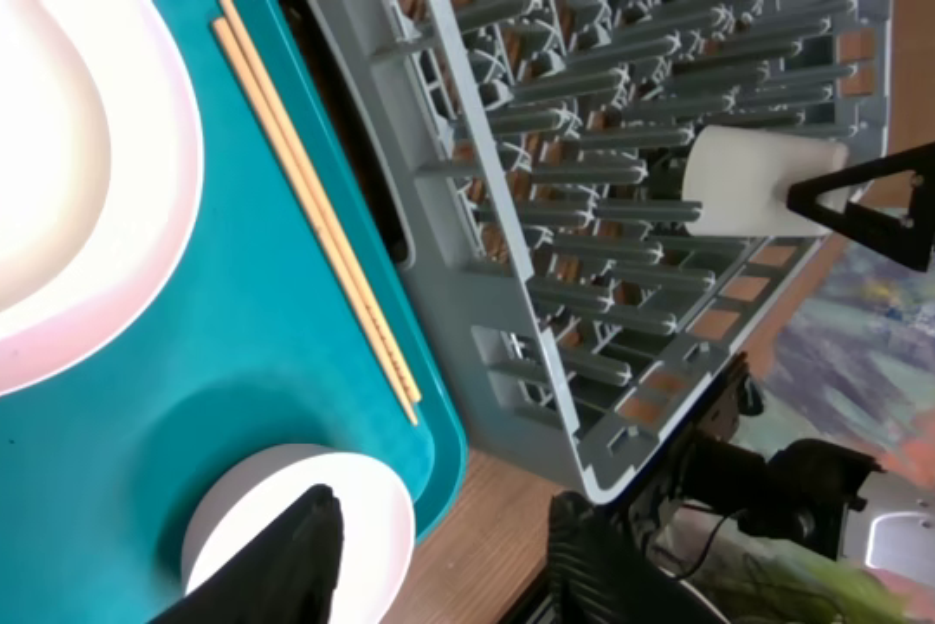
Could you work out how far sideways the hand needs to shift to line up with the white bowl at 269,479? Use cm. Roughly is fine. left 8
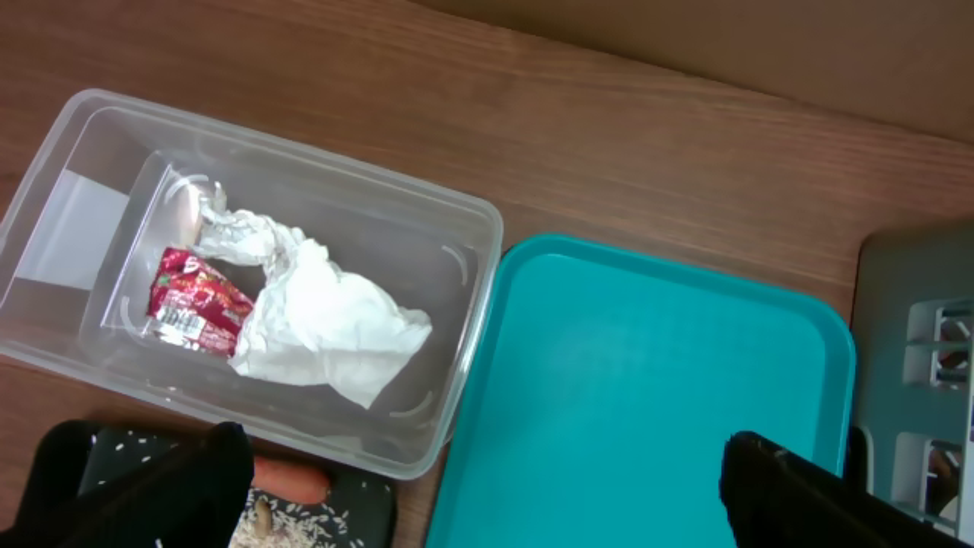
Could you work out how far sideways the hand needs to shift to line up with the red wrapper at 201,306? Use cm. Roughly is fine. left 22
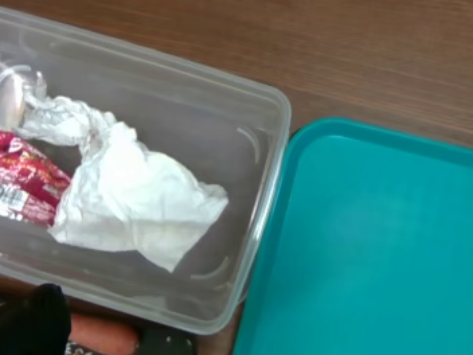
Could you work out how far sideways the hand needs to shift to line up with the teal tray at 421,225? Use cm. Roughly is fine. right 14
